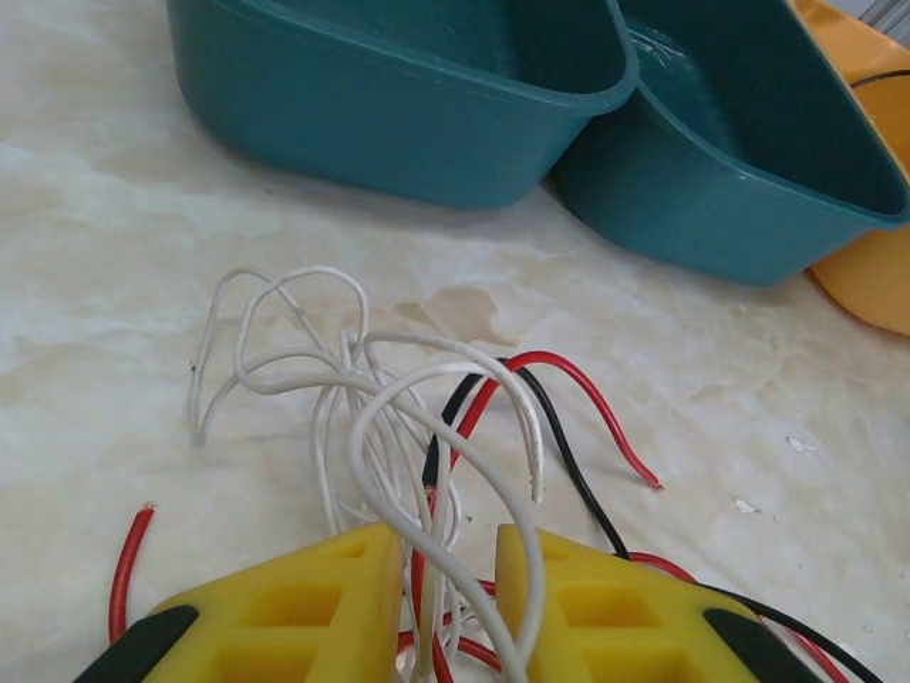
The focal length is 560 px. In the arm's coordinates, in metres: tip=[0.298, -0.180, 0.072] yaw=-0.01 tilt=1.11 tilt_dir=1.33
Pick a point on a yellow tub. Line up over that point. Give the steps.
Yellow tub: at (868, 276)
Spot straight below the gripper: (351, 607)
Error right in the image ≈ 0.244 m
Error up in the image ≈ 0.167 m
Image right, in the arm's axes = (cos(yaw), sin(yaw)) = (cos(-0.01), sin(-0.01)) = (1.000, -0.010)
Image up, in the arm's axes = (-sin(yaw), cos(yaw)) = (0.010, 1.000)
Move = error right × image right + error up × image up = 0.244 × (1.000, -0.010) + 0.167 × (0.010, 1.000) = (0.246, 0.165) m
Target = tip + move = (0.298, -0.180) + (0.246, 0.165) = (0.544, -0.015) m
Distance to move = √(0.246² + 0.165²) = 0.296 m
Lined up to begin with (within 0.02 m)? 0.296 ≥ 0.02, so no
